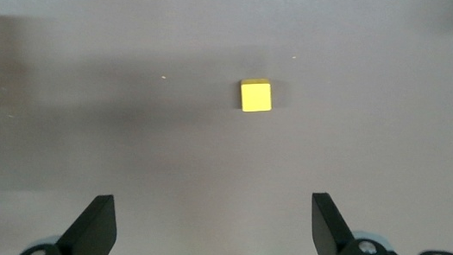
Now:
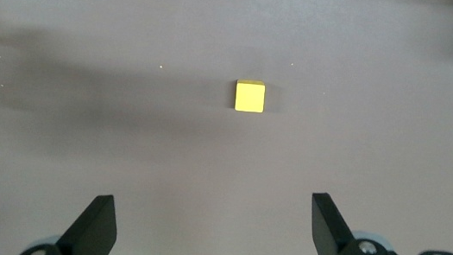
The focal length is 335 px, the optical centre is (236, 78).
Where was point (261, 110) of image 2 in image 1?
[268, 108]
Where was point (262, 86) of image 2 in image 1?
[267, 85]
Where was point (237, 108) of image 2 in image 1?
[245, 109]
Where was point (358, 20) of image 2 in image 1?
[355, 4]
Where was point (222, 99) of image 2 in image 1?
[228, 101]
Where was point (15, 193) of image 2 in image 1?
[41, 216]
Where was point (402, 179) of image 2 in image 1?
[417, 156]
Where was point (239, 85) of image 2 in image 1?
[244, 86]
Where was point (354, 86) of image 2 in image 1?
[359, 71]
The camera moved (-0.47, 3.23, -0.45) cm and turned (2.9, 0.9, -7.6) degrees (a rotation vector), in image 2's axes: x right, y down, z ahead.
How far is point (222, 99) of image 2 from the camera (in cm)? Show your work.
In image 1: (228, 101)
Lens distortion: small
Corrected for the turn = (228, 101) rotated by (-2.9, -0.9, 7.6) degrees = (219, 116)
Shift in y = 116 - 99 = 17 px
Pixels from centre = 116 - 78 = 38 px
Depth = (focal length * move down - pixels from centre * move ahead) / shift = (335 * 3.23 - 38 * (-0.45)) / 17 = (1082.05 - (-17.1)) / 17 = 1099.15 / 17 = 64.7 cm
